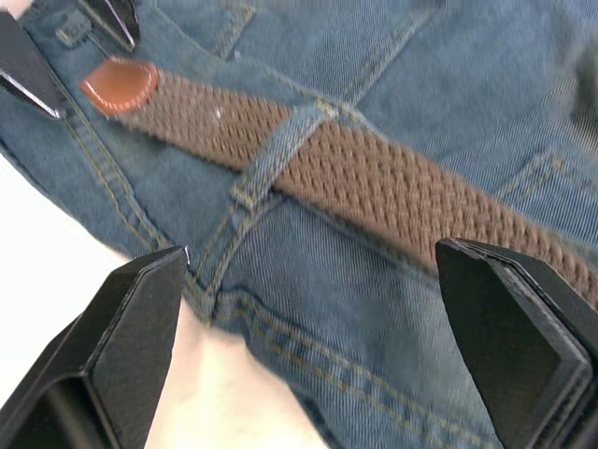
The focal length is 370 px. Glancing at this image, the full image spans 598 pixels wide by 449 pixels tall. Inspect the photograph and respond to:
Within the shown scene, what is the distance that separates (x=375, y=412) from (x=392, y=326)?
25 mm

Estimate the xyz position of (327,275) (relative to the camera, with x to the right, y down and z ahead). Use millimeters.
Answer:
(9, 17, 115)

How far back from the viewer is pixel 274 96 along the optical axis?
0.476 feet

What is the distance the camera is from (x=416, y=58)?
0.151 metres

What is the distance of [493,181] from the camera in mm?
128

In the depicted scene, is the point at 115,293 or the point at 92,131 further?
the point at 92,131

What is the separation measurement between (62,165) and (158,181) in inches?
1.76

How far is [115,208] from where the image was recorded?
136 mm

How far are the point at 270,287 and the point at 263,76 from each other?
0.294 ft

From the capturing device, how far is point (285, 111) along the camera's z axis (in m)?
0.132

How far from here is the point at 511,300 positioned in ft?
0.214

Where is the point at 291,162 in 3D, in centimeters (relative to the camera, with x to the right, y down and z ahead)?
(-0.2, -1.9, 12.2)

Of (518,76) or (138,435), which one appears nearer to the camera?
(138,435)

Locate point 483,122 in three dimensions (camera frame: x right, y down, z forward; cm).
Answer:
(7.0, -3.7, 13.7)

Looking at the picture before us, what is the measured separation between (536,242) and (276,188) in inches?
3.22

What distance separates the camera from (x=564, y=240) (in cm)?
12.1

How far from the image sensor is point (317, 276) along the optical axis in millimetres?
115

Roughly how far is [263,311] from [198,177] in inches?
2.17

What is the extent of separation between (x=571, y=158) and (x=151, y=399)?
15.0 centimetres

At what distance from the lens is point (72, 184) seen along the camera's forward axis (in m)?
0.143
